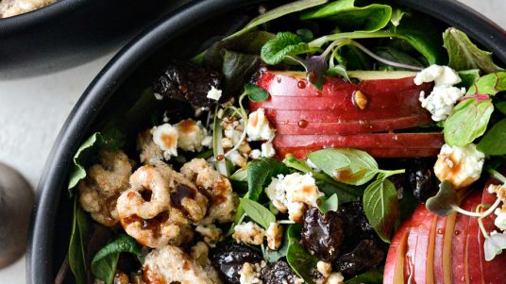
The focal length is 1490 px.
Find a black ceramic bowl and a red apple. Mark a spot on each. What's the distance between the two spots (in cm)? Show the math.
Black ceramic bowl: at (59, 223), depth ≈ 65.1 cm
Red apple: at (344, 96), depth ≈ 64.9 cm
Difference across the image ≈ 13.6 cm
Depth difference = 65.1 - 64.9 = 0.2 cm
Straight-line distance = sqrt(difference across the image^2 + depth difference^2) = sqrt(13.6^2 + 0.2^2) = 13.6 cm
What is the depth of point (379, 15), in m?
0.651
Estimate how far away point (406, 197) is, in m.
0.665
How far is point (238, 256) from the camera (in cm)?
66.1
